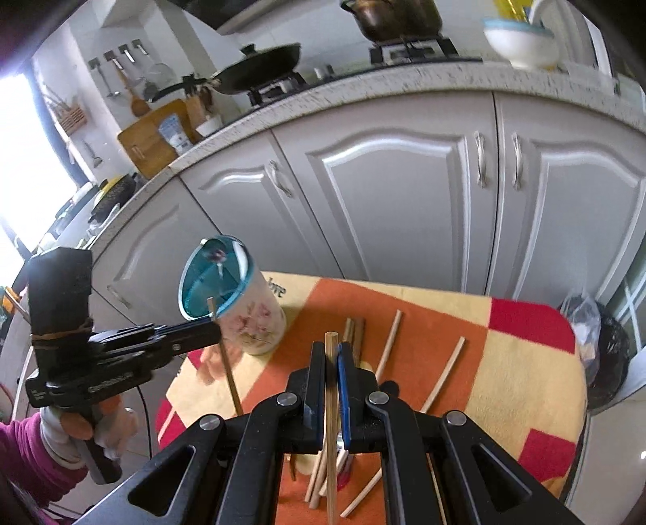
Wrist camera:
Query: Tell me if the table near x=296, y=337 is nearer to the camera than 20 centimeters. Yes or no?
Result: No.
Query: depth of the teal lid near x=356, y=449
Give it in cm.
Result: This photo doesn't show any teal lid.
